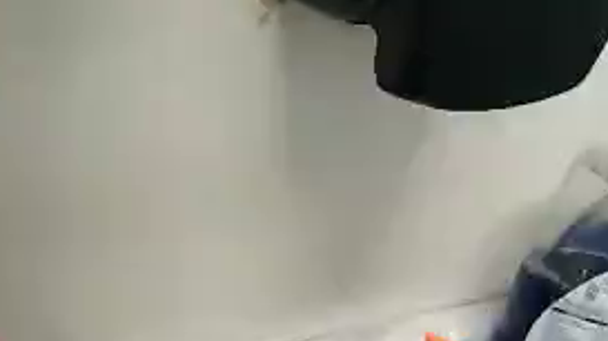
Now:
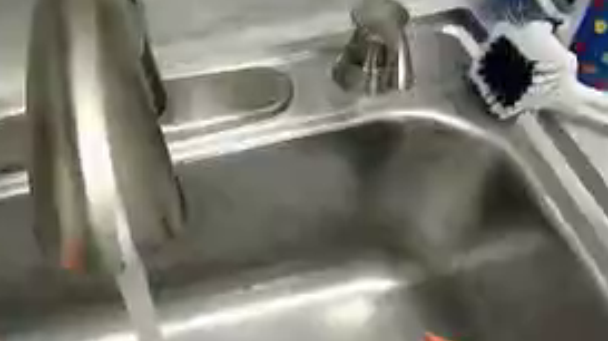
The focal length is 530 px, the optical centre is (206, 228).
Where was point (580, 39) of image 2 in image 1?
out of view
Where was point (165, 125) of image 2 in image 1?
out of view
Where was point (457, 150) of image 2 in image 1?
out of view
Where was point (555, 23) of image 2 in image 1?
out of view
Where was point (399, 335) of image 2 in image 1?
out of view
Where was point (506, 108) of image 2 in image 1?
out of view
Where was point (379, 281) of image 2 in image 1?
out of view
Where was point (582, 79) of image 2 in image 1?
out of view
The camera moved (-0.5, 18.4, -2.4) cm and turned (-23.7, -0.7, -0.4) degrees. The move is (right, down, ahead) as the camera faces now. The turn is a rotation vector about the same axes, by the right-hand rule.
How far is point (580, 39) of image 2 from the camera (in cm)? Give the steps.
In image 1: out of view, so can't triangulate
Depth ≈ 39.4 cm
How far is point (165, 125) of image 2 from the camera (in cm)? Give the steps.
In image 1: out of view, so can't triangulate
Depth ≈ 41.0 cm
